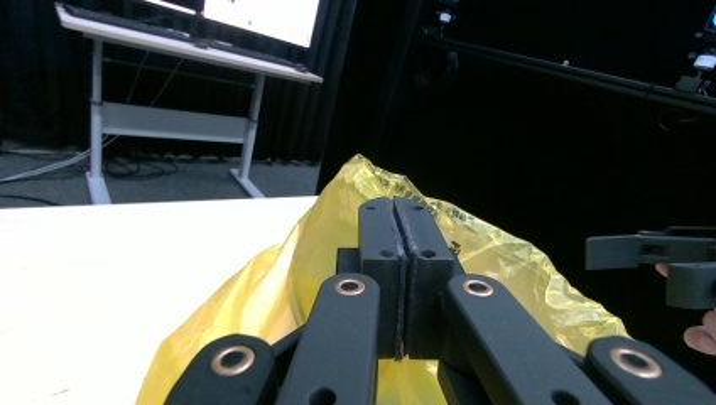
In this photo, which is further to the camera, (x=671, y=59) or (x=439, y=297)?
(x=671, y=59)

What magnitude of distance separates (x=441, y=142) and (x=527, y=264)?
1.48 metres

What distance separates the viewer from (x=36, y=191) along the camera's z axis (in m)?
1.65

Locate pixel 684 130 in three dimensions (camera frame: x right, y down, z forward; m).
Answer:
(0.936, -0.207, 1.042)

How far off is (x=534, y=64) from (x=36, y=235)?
4.585ft

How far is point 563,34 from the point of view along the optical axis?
50.28 inches

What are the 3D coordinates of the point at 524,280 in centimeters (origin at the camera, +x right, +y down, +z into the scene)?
(10.0, 4.7, 22.0)

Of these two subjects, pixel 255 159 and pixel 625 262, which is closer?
pixel 625 262

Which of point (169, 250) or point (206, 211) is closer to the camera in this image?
point (169, 250)

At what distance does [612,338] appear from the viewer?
0.196 feet

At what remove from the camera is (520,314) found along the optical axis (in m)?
0.06

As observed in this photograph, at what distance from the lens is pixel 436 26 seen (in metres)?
1.63

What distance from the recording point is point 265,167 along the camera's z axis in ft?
8.74

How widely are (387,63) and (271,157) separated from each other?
1.34 m

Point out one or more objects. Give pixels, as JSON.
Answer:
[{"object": "yellow film", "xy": [507, 253]}]

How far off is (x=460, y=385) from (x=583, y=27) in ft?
4.97

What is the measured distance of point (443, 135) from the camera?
1.64 metres

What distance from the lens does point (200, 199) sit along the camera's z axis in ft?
6.47
